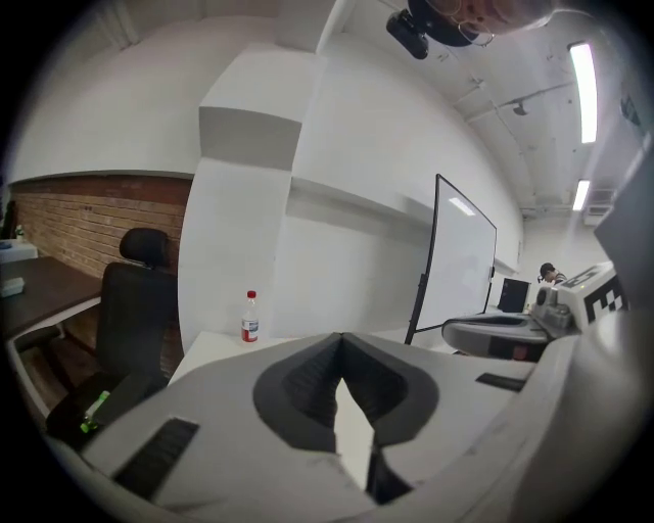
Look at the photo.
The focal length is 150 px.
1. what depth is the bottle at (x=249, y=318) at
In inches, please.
About 18.7 in
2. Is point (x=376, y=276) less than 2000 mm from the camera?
Yes
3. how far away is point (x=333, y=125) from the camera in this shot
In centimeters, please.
About 61.9 cm
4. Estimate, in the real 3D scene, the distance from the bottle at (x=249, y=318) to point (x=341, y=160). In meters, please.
About 0.764 m
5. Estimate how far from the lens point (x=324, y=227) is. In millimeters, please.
About 803 mm
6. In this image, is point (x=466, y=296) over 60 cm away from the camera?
Yes
